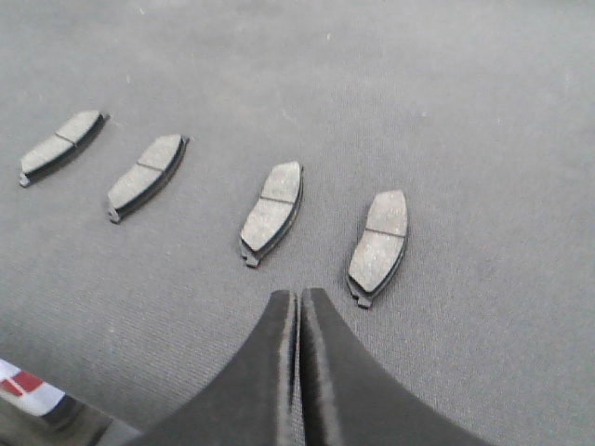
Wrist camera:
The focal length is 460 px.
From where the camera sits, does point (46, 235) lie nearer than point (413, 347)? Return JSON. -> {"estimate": false}
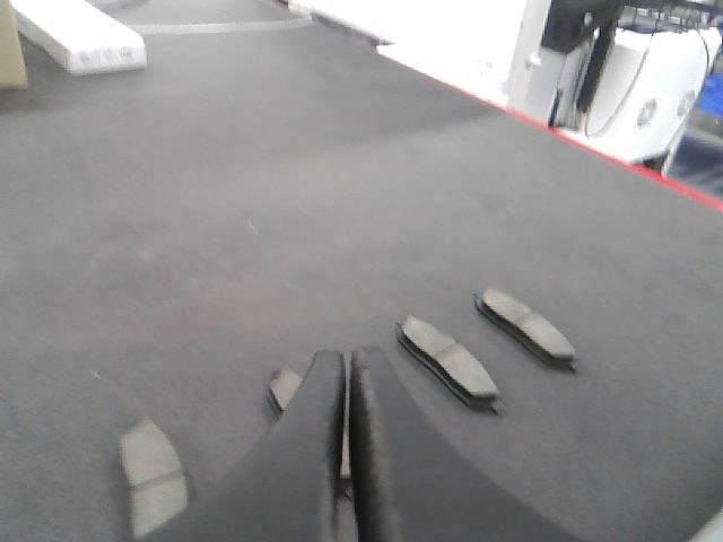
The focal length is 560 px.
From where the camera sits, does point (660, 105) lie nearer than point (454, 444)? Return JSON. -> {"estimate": false}
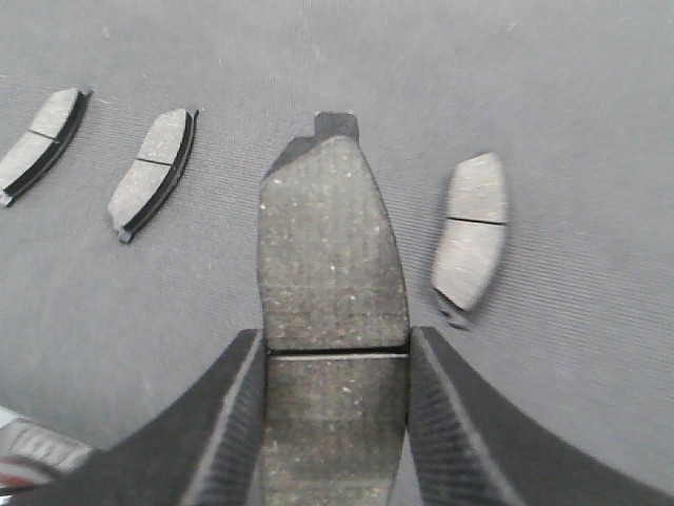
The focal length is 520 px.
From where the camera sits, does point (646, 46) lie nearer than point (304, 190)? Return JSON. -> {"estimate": false}
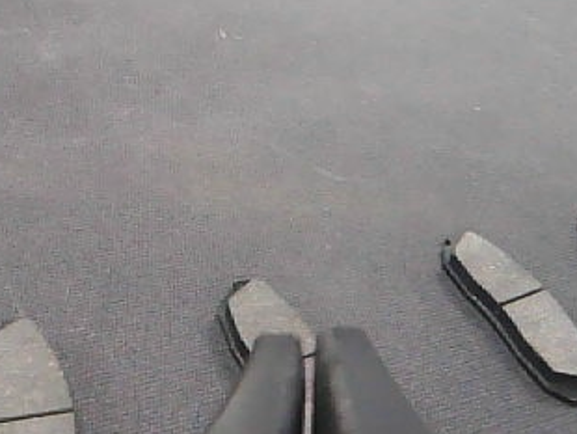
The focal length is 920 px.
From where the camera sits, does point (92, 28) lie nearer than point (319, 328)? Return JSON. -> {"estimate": false}
